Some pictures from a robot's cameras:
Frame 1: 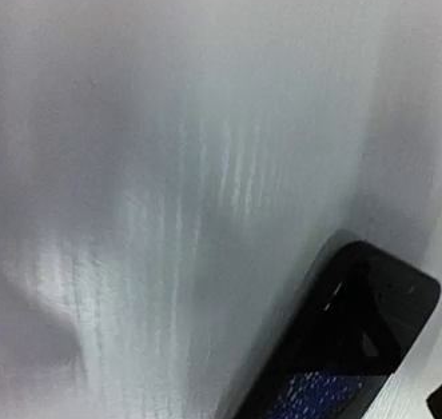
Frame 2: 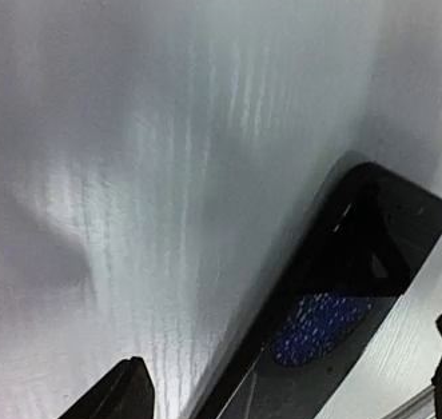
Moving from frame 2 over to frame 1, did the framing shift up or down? up
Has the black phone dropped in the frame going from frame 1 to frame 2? no
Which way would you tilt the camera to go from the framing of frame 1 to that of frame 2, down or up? down
